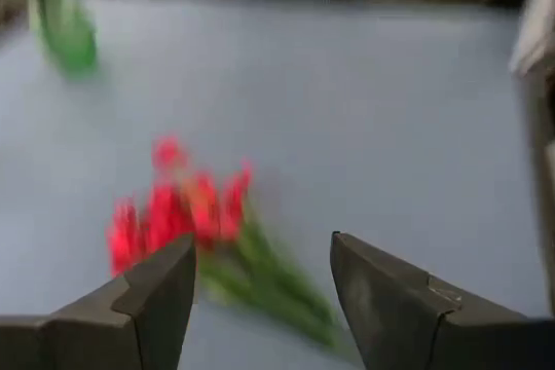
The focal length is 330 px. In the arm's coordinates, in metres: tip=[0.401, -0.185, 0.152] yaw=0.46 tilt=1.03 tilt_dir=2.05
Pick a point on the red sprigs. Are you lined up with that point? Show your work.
Red sprigs: at (185, 211)
Where the gripper would land, going straight down: (258, 356)
Gap right in the picture ≈ -0.059 m
Gap up in the picture ≈ 0.117 m
Picture right, in the arm's axes = (cos(yaw), sin(yaw)) = (cos(0.46), sin(0.46)) = (0.896, 0.444)
Picture up, in the arm's axes = (-sin(yaw), cos(yaw)) = (-0.444, 0.896)
Move = gap right * picture right + gap up * picture up = -0.059 * (0.896, 0.444) + 0.117 * (-0.444, 0.896) = (-0.105, 0.079) m
Target = tip + move = (0.401, -0.185) + (-0.105, 0.079) = (0.296, -0.106) m
Length of the move = sqrt((-0.105)^2 + 0.079^2) = 0.131 m
Lined up (within 0.02 m)? 0.131 >= 0.02, so no
